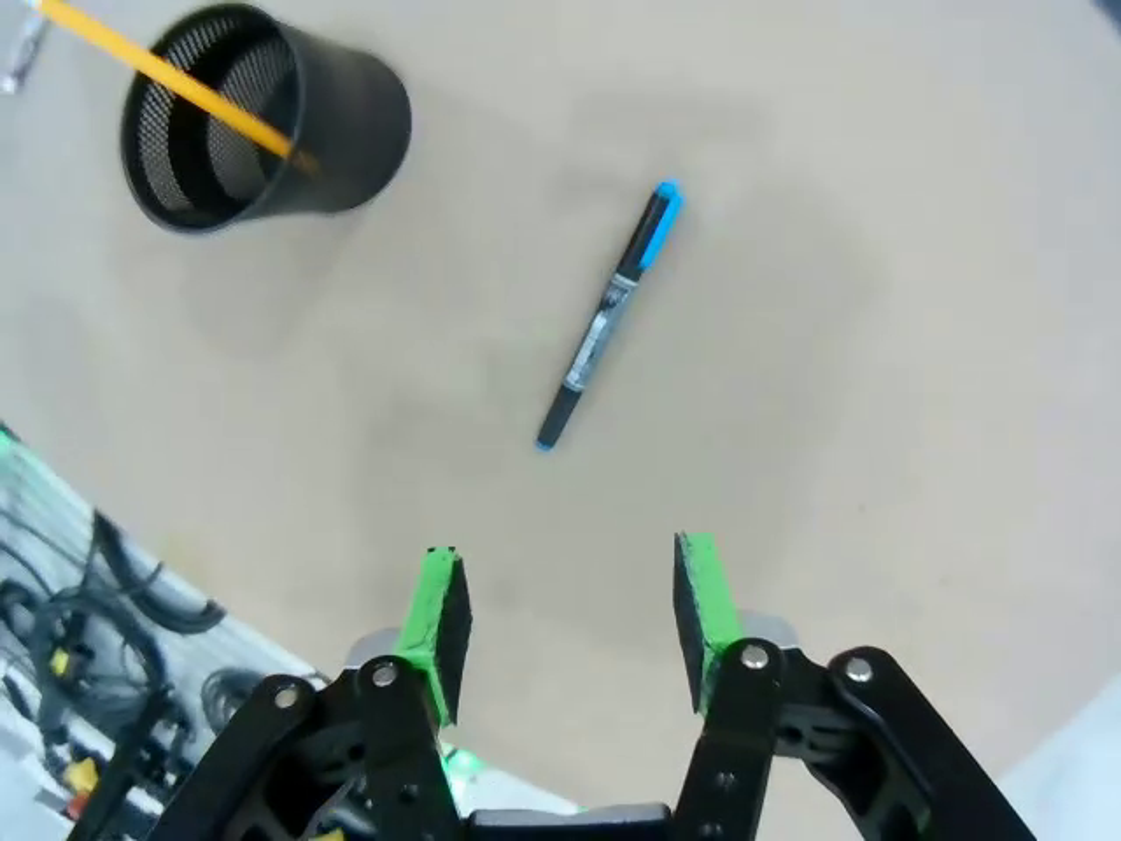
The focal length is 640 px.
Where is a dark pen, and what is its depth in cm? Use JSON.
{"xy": [662, 205], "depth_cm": 24.6}
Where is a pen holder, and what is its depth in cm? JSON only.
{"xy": [200, 176], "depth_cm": 20.9}
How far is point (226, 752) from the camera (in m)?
0.081
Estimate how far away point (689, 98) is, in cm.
23.5
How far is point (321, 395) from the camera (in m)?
0.304
